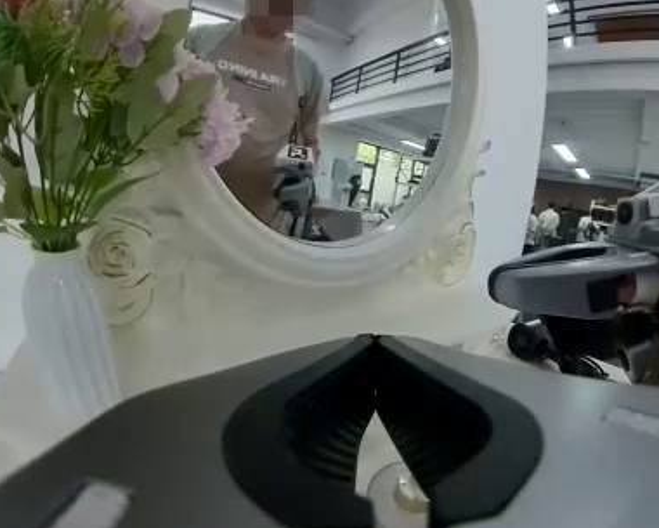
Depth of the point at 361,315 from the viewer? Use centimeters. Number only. 40.0
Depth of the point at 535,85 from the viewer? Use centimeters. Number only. 57.3
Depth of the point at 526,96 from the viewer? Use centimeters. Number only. 53.2
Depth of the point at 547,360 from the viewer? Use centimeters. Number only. 41.1
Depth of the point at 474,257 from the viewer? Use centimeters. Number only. 52.3
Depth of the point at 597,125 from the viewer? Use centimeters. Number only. 211.2
